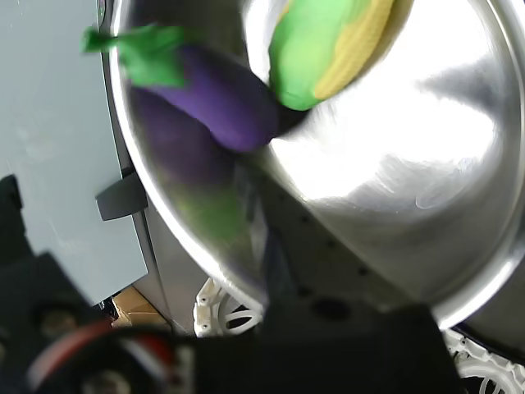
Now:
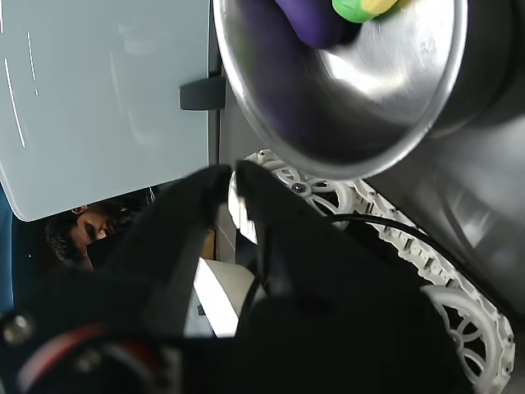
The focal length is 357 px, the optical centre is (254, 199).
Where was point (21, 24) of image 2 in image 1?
out of view
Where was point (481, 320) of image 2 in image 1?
[495, 375]
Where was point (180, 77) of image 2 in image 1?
[93, 185]
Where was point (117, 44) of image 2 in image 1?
[18, 165]
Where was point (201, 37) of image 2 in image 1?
[104, 134]
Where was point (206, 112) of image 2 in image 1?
[130, 217]
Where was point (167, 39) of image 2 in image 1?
[69, 146]
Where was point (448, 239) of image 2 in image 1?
hidden
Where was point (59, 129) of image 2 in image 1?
out of view
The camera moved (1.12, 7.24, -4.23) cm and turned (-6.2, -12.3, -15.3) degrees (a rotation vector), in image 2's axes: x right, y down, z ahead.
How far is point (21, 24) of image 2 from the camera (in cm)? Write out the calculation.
In image 1: out of view, so can't triangulate
Estimated depth ≈ 33.2 cm
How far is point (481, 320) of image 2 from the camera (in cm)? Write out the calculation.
In image 1: (495, 375)
Lens distortion: too large to triangulate
Estimated depth ≈ 19.8 cm
